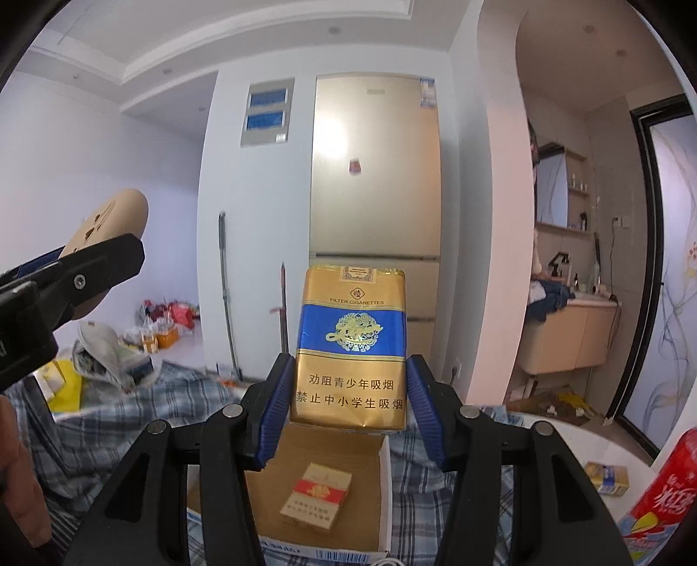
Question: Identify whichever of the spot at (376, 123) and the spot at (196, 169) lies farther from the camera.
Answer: the spot at (196, 169)

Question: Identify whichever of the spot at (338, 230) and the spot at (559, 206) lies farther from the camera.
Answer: the spot at (559, 206)

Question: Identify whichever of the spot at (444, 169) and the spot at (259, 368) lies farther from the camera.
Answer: the spot at (259, 368)

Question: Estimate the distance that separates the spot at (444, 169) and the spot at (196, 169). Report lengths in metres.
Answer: 3.16 meters

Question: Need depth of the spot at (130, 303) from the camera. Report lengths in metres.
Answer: 2.17 meters

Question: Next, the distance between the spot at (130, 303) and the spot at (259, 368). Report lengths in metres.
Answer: 1.81 meters

